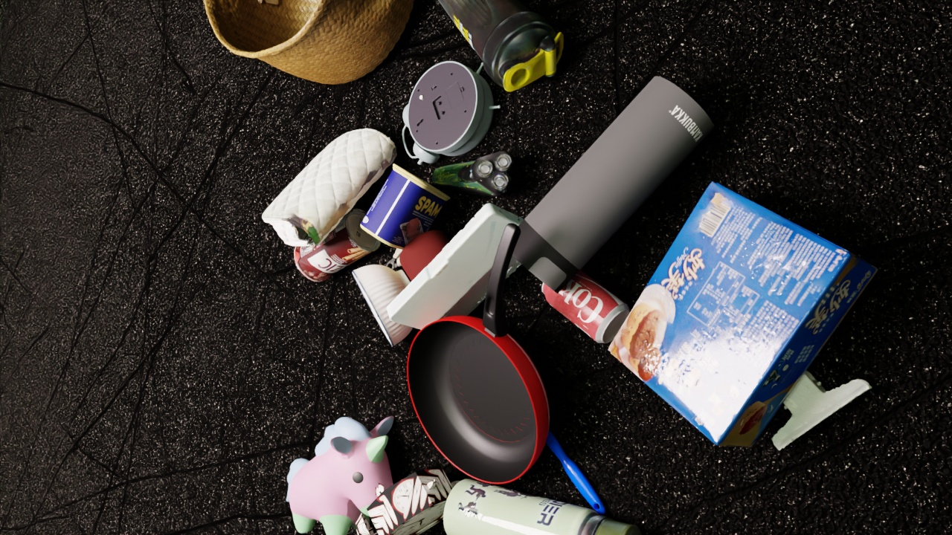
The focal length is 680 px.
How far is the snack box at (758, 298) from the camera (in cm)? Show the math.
Edge pixels: (797, 224), (676, 411)
True span parallel to the image plane ≈ 21.5 cm
Apparent span = √((797 - 676)² + (411 - 224)²) = 223 px
Distance = focal length × true span / apparent span = 680 × 21.5 / 223 = 65.6 cm
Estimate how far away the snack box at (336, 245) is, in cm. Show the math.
Edge pixels: (293, 257), (364, 215)
True span parallel to the image plane ≈ 12.5 cm
Apparent span = √((364 - 293)² + (257 - 215)²) = 82 px
Distance = focal length × true span / apparent span = 680 × 12.5 / 82 = 103.7 cm
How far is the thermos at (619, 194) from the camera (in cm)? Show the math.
Edge pixels: (690, 96), (529, 269)
True span parallel to the image plane ≈ 25.3 cm
Apparent span = √((690 - 529)² + (269 - 96)²) = 236 px
Distance = focal length × true span / apparent span = 680 × 25.3 / 236 = 72.9 cm
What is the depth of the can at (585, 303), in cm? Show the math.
Edge pixels: (543, 284), (613, 339)
True span parallel to the image plane ≈ 10.1 cm
Apparent span = √((613 - 543)² + (339 - 284)²) = 89 px
Distance = focal length × true span / apparent span = 680 × 10.1 / 89 = 77.2 cm
